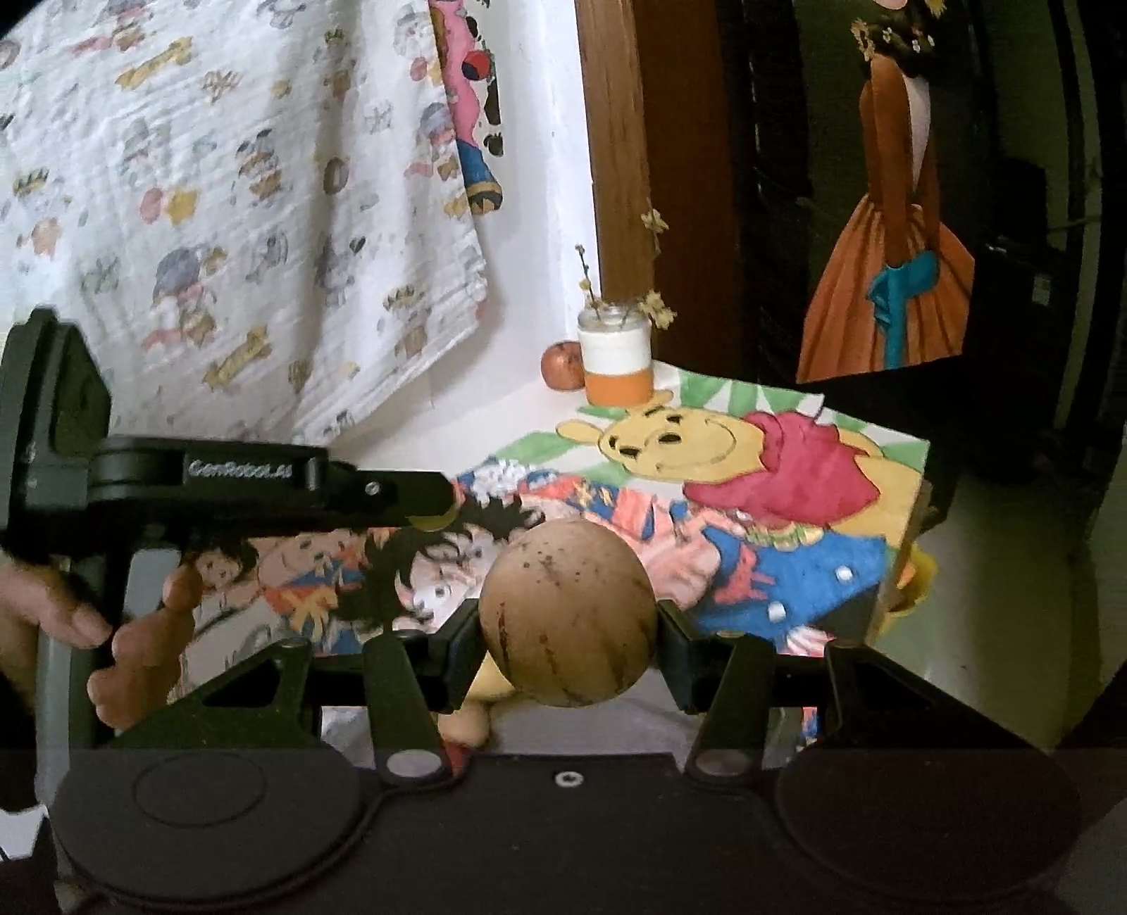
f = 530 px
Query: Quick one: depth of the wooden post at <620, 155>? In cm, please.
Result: Approximately 51.7 cm
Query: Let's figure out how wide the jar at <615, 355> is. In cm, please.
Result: Approximately 7.6 cm
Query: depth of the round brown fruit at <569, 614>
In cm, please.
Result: Approximately 11.5 cm
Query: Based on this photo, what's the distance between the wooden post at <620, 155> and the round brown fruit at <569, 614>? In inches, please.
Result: Approximately 22.6 in
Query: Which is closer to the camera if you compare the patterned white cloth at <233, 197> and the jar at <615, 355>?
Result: The patterned white cloth
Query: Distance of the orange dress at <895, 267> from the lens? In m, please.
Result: Approximately 0.786 m
